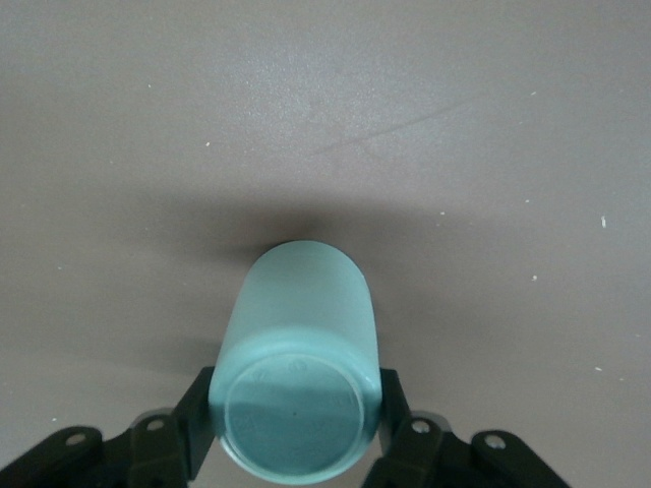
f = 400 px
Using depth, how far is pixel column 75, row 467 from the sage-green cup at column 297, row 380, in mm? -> 60
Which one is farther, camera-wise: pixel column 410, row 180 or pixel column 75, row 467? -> pixel column 410, row 180
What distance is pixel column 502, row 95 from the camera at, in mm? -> 182
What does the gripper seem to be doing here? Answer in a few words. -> Gripping a light teal cup
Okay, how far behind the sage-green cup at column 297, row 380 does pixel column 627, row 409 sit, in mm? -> 94
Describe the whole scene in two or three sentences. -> A light teal, cup-like object sits between two black gripper fingers at the bottom of the view, with its round base facing the camera. Behind it is a plain grey surface with a few small white specks and a faint scuff line. A soft shadow falls on the surface around the object.
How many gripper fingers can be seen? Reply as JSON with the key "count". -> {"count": 2}
